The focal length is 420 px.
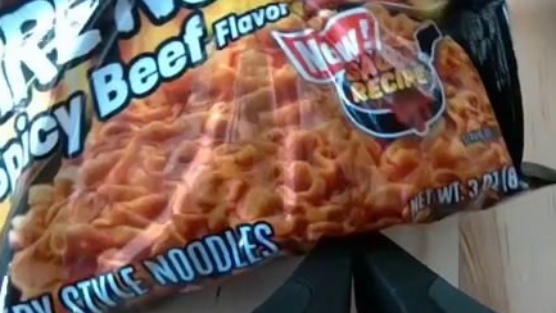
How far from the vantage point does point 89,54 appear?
3.62 inches

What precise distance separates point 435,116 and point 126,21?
69 millimetres

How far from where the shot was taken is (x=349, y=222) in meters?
0.08

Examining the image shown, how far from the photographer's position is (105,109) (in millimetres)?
91

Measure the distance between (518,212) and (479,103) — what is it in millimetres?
49

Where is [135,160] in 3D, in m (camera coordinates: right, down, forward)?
(-0.029, 0.001, 0.089)

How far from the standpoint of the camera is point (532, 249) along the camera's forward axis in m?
0.11

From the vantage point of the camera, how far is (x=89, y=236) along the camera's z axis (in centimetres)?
8.8

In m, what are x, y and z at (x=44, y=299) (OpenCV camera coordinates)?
(-0.048, 0.029, 0.088)

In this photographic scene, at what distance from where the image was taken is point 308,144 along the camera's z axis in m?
0.08

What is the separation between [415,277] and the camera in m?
0.07

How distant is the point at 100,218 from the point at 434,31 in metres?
0.08

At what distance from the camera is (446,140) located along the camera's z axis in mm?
85

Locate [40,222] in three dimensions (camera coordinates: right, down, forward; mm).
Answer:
(-49, 14, 90)

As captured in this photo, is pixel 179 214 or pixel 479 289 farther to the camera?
pixel 479 289

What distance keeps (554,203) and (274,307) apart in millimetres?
99

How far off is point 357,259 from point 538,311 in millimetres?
59

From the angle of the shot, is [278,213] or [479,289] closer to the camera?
[278,213]

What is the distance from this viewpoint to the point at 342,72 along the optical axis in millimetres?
86

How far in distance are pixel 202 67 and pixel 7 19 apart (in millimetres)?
45
